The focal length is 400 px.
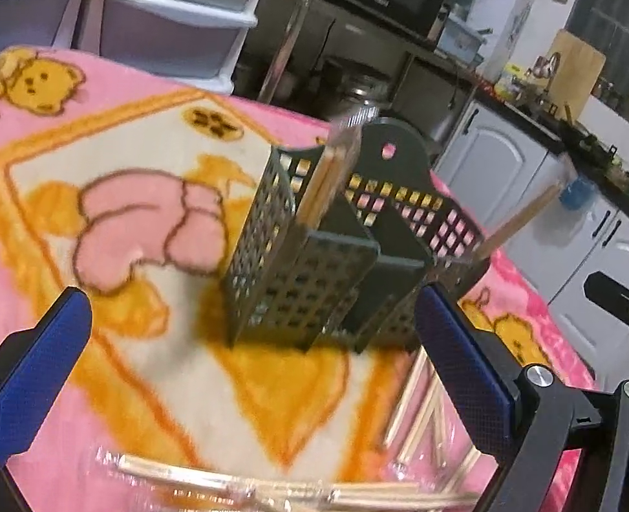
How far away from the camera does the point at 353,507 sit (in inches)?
8.21

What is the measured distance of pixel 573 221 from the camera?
145.7 centimetres

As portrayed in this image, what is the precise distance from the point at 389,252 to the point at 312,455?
0.16m

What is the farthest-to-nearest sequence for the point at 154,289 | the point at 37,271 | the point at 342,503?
1. the point at 154,289
2. the point at 37,271
3. the point at 342,503

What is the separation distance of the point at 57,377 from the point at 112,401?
13.9cm

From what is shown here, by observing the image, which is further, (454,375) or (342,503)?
(342,503)

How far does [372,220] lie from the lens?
328 millimetres

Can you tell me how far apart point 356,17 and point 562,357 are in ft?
2.68

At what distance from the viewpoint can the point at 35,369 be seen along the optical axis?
72 mm

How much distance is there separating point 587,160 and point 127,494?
1.78 meters

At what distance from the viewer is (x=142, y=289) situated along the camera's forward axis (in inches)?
10.66

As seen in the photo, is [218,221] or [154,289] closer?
[154,289]

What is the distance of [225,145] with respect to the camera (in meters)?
0.49

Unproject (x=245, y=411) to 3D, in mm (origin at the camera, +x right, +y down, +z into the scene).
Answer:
(-40, 102, 241)

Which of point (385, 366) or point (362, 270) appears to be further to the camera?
point (385, 366)

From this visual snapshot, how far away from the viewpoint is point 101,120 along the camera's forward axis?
1.329 ft

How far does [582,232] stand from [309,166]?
5.385ft

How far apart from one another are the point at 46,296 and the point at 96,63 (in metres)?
0.45

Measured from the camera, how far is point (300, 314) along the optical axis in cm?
27.6

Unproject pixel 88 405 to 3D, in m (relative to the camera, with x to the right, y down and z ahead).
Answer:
(-0.122, 0.092, 0.191)

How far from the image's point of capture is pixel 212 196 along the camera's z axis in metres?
0.40

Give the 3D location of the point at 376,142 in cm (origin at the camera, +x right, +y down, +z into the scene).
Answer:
(4.7, -8.1, 28.0)

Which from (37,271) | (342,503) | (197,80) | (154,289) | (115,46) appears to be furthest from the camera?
(197,80)
